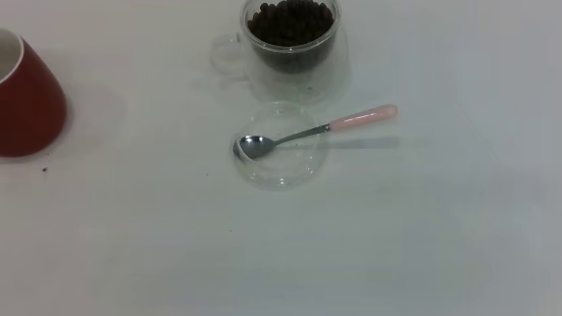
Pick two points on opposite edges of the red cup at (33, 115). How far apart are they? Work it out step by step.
Real size ≈ 9.0 cm
Opposite edges: (33, 50), (33, 153)
Apparent size = 153 - 50 = 103 px
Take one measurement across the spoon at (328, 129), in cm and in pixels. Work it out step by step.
Real size ≈ 15.1 cm
Opposite edges: (234, 150), (396, 115)
Apparent size = √((396 - 234)² + (150 - 115)²) = 166 px
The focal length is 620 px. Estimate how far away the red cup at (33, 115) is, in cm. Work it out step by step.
Depth = focal length · real size / apparent size = 620 · 9.0 / 103 = 54.2 cm
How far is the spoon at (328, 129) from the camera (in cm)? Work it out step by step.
Depth = focal length · real size / apparent size = 620 · 15.1 / 166 = 56.4 cm
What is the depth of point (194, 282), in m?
0.505
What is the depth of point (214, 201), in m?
0.542
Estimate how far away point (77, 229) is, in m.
0.534
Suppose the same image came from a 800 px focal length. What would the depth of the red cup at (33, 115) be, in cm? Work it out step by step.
Depth = focal length · real size / apparent size = 800 · 9.0 / 103 = 69.9 cm
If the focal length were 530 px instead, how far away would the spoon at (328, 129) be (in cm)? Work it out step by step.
Depth = focal length · real size / apparent size = 530 · 15.1 / 166 = 48.2 cm
